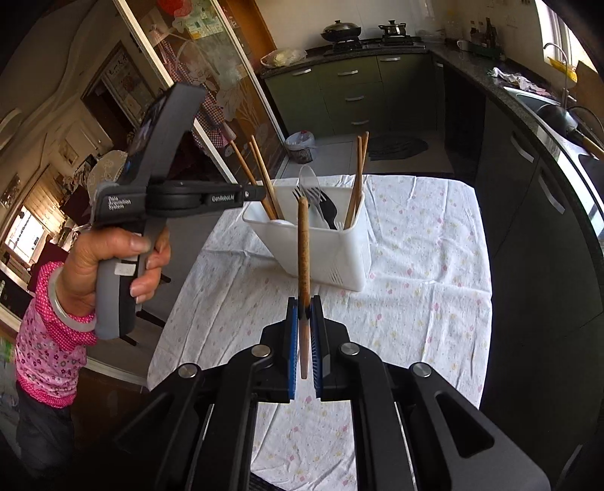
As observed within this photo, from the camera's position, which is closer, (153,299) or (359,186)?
(359,186)

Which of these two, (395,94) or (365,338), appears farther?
(395,94)

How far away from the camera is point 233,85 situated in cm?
120.4

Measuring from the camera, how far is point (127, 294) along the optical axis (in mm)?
144

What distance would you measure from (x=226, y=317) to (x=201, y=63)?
135.9 centimetres

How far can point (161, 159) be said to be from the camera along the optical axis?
126mm

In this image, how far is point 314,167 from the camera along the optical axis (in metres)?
1.782

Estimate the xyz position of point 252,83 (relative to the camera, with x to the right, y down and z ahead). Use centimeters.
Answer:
(-35.4, -123.8, 138.5)

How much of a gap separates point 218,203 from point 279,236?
126 mm

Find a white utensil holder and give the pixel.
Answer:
[332, 257]

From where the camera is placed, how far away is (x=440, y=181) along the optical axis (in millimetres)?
409

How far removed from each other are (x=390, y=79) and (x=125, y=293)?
6.003 feet

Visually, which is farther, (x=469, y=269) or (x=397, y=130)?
(x=397, y=130)

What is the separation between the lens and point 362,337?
0.996ft

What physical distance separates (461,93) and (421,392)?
4.223 ft

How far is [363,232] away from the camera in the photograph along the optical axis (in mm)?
259

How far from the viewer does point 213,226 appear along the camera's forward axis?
1.809m

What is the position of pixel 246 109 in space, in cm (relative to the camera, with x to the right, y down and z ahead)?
(-36.6, -96.6, 136.6)

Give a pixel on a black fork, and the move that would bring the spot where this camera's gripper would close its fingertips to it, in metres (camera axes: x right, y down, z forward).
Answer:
(330, 210), offset (0.037, -0.085, 0.156)
